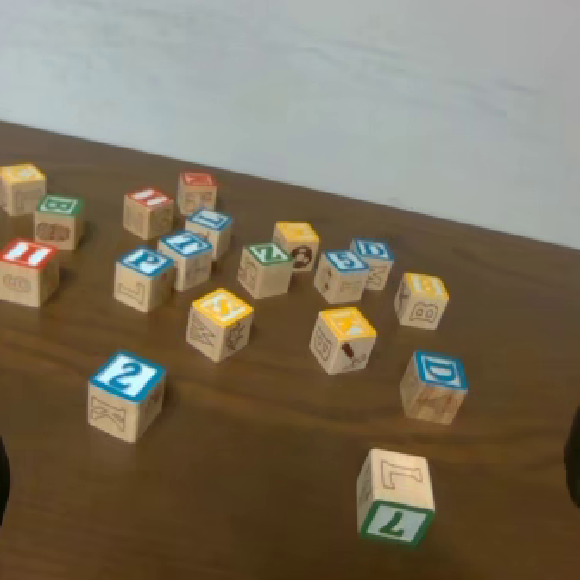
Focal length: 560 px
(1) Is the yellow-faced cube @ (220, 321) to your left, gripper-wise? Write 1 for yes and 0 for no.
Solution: 1
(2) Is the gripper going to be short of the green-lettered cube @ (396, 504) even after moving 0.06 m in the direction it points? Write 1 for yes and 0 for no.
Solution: 1
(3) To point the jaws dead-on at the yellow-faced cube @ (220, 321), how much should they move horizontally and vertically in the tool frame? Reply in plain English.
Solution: The in-plane displacement from the gripper axis to the yellow-faced cube @ (220, 321) amounts to 0.039 m left and 0.102 m down.
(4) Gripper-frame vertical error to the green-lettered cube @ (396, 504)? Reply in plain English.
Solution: The gripper's vertical error to the green-lettered cube @ (396, 504), expressed in its own frame, is 0.139 m down.
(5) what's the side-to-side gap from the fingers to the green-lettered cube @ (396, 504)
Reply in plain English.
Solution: The horizontal offset in the image from the tool tip to the green-lettered cube @ (396, 504) is 0.053 m right.
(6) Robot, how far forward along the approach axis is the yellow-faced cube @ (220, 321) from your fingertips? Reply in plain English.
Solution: In the gripper's forward direction, the gap from the tips to the yellow-faced cube @ (220, 321) measures 0.227 m.
